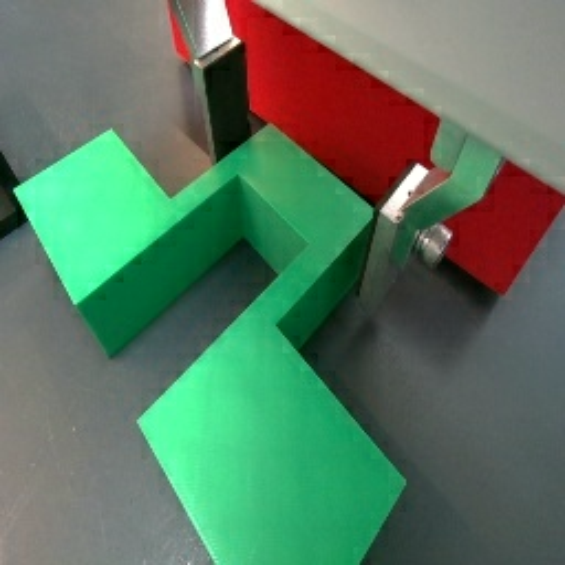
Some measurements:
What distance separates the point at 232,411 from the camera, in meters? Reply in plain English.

Its depth is about 0.098 meters.

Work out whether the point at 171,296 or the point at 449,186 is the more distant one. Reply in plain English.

I'd go with the point at 171,296.

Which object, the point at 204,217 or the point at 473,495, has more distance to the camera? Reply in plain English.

The more distant is the point at 204,217.

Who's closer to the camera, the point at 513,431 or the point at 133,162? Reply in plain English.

The point at 513,431, I think.

